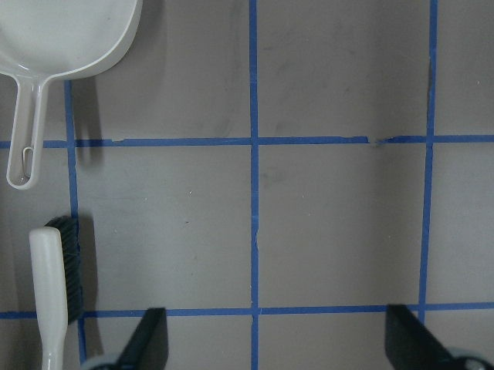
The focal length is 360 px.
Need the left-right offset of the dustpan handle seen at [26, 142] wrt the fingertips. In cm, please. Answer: Left: 26.1 cm.
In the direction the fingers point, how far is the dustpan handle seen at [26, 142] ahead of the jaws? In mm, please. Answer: 244 mm.
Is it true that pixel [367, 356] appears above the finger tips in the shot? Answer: No.
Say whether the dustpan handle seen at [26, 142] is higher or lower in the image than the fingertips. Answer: Higher.
